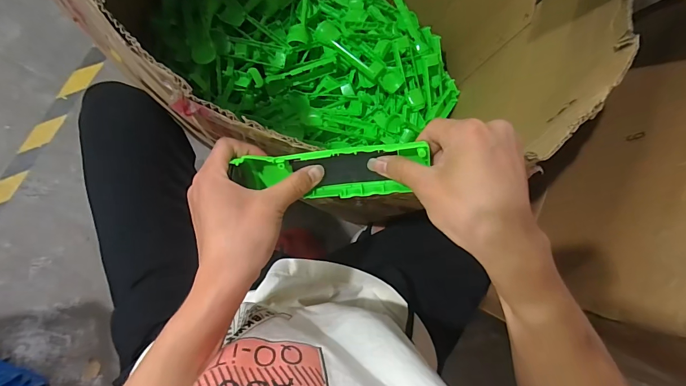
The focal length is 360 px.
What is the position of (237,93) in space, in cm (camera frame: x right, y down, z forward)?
(-22.4, -21.1, 77.0)

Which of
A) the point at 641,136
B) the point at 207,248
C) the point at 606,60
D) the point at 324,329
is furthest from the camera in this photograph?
the point at 641,136

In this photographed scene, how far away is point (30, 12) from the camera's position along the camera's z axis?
0.91 meters

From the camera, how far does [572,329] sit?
0.25 meters

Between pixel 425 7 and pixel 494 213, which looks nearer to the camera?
pixel 494 213

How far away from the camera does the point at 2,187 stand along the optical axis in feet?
2.91

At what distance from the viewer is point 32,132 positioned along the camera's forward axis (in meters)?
0.90

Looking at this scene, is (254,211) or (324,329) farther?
(324,329)

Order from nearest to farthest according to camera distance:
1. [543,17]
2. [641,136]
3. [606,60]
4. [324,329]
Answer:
[324,329] → [606,60] → [641,136] → [543,17]

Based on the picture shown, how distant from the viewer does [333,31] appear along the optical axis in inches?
30.49

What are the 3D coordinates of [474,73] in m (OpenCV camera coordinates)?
(0.301, -0.272, 0.830)

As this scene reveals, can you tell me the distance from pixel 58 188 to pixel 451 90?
3.253 feet

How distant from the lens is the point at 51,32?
0.93m

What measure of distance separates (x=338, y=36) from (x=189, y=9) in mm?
305

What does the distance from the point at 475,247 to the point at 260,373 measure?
0.17 meters

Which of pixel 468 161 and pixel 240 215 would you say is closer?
pixel 468 161

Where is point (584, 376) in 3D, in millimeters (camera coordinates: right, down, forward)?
(171, 130, 256)

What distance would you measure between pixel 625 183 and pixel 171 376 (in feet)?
1.82

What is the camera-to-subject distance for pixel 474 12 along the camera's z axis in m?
0.77

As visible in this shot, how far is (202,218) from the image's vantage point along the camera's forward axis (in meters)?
0.28

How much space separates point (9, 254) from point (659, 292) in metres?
1.24

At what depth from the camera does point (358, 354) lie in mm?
305

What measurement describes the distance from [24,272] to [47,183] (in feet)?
0.72
